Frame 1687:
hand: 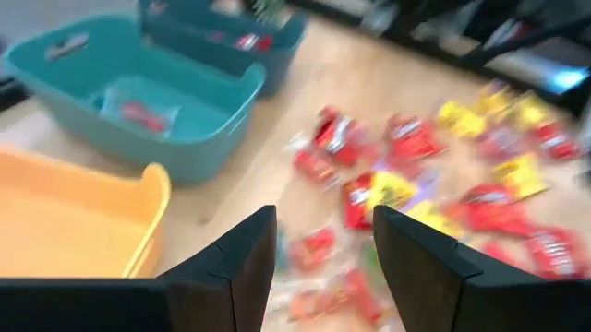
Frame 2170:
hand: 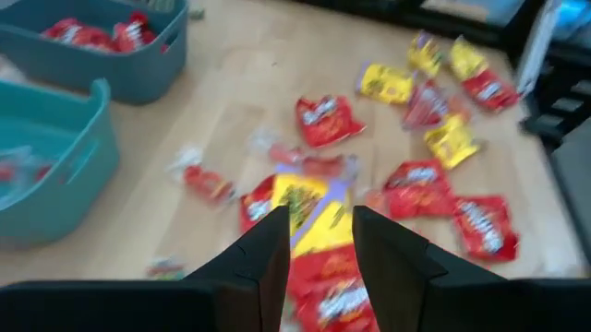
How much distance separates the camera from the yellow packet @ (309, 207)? The yellow packet @ (309, 207) sits 28.7 cm from the camera.
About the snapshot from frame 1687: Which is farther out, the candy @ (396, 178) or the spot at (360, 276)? Ranking the candy @ (396, 178) and the spot at (360, 276) by depth, the farther comes out as the candy @ (396, 178).
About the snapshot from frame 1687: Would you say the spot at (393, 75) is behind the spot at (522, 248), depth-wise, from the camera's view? Yes.
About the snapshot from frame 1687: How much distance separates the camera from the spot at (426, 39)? The spot at (426, 39) is at a depth of 61.7 cm.
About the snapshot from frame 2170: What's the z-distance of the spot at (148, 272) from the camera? From the look of it, the spot at (148, 272) is 24.8 cm from the camera.
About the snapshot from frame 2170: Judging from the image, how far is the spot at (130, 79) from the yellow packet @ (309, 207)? Taking depth into account, the spot at (130, 79) and the yellow packet @ (309, 207) are 22.9 cm apart.
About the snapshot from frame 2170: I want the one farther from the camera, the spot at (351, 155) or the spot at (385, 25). Of the spot at (351, 155) and the spot at (385, 25), the camera is farther from the spot at (385, 25).
